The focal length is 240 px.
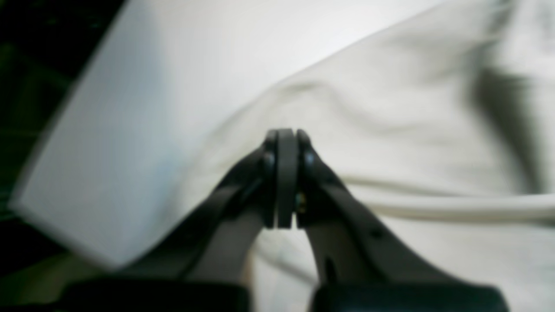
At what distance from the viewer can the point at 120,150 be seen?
0.19 meters

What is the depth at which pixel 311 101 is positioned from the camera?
0.19 m

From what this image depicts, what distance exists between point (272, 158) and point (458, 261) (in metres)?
0.20

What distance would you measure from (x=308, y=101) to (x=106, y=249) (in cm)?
20.0

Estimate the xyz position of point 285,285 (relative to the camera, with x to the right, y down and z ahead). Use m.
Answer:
(0.003, 0.102, 0.189)

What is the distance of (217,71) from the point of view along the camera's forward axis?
0.628 ft

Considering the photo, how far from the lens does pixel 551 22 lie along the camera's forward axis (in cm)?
19.1

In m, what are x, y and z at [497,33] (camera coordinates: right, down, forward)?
(0.179, -0.104, 0.192)

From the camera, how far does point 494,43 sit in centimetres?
19.2

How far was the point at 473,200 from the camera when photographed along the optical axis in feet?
0.64

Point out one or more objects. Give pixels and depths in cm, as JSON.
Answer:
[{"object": "table", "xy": [130, 151], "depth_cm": 18.9}, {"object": "t-shirt", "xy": [412, 143], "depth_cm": 19.3}]

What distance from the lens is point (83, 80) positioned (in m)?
0.19

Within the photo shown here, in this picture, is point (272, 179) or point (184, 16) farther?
point (184, 16)

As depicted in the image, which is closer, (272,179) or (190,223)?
(190,223)

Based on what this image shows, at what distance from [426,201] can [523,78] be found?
0.13 m

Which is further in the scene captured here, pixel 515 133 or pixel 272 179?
pixel 515 133

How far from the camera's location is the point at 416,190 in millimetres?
193

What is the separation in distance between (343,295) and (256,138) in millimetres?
158
